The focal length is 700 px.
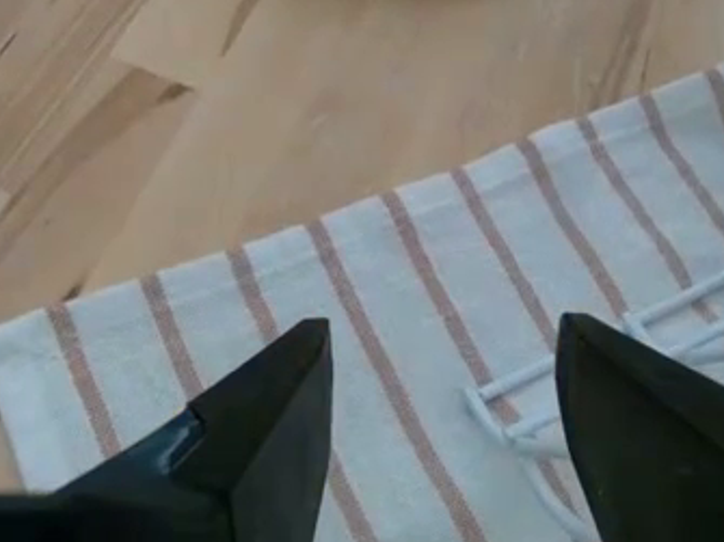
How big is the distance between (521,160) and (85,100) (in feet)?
0.59

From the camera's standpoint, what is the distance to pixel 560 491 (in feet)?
0.78

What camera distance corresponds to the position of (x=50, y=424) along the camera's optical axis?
0.23 metres

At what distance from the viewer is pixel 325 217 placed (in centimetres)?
27.0

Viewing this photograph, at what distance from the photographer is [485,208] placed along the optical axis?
10.87 inches

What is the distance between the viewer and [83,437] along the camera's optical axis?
0.23 m

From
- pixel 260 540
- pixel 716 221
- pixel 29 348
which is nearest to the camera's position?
pixel 260 540

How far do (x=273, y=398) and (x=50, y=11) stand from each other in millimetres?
283

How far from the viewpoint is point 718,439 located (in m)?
0.07

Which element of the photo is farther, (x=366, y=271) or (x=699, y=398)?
(x=366, y=271)

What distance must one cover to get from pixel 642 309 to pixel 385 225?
10.4 centimetres

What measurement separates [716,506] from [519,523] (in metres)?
0.18

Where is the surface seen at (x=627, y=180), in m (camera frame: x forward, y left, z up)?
(0.286, -0.111, 0.038)

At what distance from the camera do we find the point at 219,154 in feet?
0.91

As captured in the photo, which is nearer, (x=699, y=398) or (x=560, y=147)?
(x=699, y=398)

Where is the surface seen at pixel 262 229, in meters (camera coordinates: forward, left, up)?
(0.267, 0.038, 0.016)

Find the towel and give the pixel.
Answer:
[403,286]

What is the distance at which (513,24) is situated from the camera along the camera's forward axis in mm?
316
